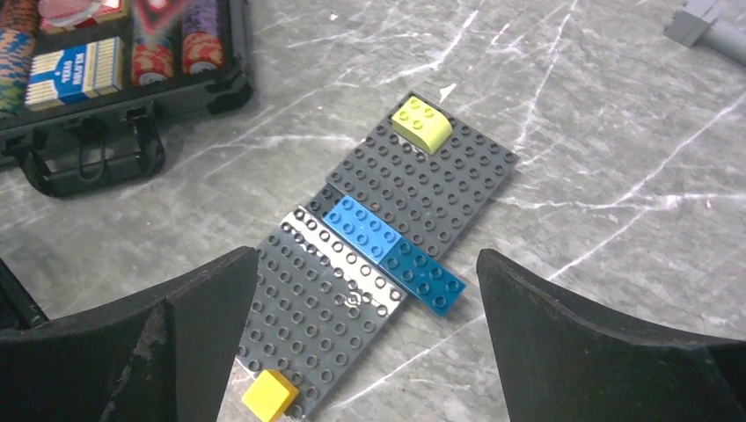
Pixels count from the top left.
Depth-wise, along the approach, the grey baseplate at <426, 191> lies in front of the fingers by 15.1 centimeters.
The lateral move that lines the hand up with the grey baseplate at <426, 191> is 4.6 centimeters right.
